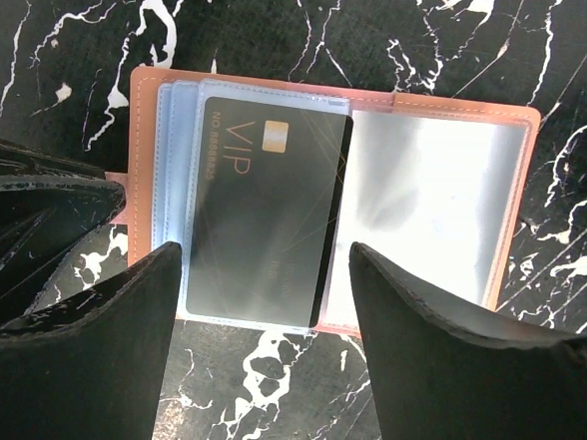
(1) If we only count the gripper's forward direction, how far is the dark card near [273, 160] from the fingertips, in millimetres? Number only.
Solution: 24
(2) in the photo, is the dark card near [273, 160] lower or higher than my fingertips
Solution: higher
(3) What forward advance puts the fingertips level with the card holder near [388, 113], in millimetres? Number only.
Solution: 40
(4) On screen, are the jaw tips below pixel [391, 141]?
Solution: yes
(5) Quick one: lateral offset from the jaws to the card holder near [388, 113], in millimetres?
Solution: 46 to the right
